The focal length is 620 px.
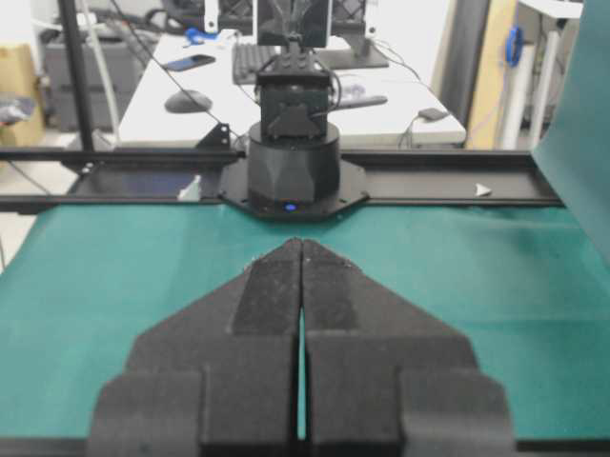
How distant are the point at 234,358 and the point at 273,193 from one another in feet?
2.366

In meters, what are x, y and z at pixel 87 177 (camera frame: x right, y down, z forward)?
(-0.313, -0.088, 0.906)

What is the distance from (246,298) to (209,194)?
76.3 cm

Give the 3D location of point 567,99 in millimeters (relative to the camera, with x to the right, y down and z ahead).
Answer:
(306, -159, 711)

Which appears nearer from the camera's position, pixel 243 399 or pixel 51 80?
pixel 243 399

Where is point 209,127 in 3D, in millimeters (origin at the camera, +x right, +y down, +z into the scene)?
(-165, -198, 1109)

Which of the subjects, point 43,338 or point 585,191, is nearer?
point 43,338

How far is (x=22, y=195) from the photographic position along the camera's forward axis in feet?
2.770

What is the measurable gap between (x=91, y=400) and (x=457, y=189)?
58.3 centimetres

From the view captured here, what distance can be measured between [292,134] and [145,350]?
71.2 centimetres

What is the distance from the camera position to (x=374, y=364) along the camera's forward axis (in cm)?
8.8

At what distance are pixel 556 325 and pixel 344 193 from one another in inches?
12.89

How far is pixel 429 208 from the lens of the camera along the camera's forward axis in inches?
33.00

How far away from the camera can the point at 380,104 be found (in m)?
1.244

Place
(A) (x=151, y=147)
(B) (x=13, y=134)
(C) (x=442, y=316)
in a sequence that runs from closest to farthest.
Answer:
(C) (x=442, y=316) < (A) (x=151, y=147) < (B) (x=13, y=134)

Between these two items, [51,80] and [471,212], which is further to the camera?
[51,80]

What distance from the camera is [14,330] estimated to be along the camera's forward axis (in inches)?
23.52

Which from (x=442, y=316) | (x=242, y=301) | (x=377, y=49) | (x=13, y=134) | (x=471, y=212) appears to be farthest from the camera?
(x=13, y=134)

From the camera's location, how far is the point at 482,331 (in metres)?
0.607

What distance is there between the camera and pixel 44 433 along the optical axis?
0.486 m

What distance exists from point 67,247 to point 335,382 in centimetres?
70.2

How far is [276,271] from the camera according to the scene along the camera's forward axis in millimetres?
125

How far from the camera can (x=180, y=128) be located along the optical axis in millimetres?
1103
